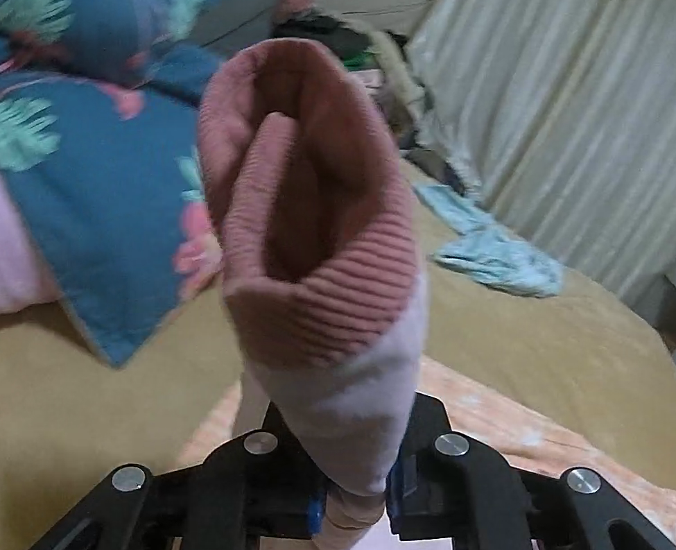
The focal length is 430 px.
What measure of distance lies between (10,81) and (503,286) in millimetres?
1097

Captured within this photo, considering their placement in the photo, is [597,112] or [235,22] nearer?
[235,22]

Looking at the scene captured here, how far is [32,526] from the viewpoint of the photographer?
248 mm

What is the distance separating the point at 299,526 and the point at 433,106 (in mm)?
2665

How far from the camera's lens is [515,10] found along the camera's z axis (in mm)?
2030

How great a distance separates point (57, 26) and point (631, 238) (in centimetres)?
300.5

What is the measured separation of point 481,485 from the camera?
0.219 ft

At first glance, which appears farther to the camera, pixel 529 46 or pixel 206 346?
pixel 529 46

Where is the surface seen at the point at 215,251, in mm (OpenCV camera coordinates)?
(-159, -30, 539)

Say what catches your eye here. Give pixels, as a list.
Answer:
- sleeve (349,394)

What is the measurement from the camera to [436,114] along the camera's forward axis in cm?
245.6

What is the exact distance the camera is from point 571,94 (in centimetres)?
213.1

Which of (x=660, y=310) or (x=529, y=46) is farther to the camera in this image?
(x=660, y=310)

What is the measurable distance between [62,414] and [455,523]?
0.428 m

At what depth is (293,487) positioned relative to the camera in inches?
2.82

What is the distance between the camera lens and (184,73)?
0.680 metres

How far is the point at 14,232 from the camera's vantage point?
33.6cm

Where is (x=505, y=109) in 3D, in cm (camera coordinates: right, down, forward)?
(100.6, -99.4, 230.5)
